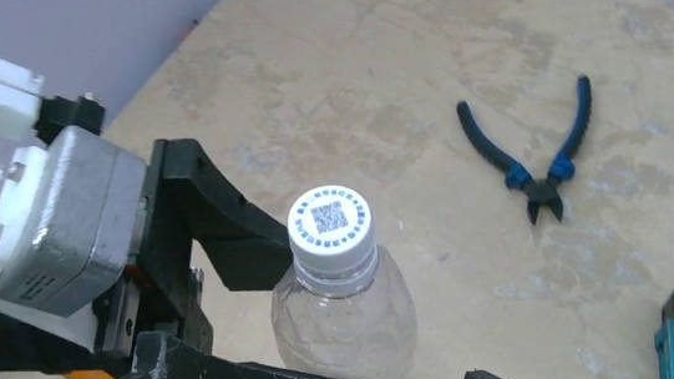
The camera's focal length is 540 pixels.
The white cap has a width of 2.8 cm.
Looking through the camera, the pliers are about 45.4 cm away.
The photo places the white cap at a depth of 18.4 cm.
